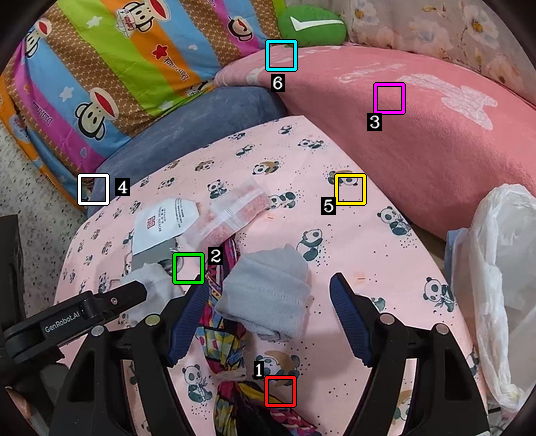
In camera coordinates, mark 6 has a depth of 64.7 cm.
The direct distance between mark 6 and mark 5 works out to 79.5 cm.
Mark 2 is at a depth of 20.4 cm.
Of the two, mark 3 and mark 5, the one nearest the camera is mark 5.
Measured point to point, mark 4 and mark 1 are 79.6 cm apart.
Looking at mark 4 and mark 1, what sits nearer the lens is mark 1.
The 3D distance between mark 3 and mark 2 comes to 39.1 cm.
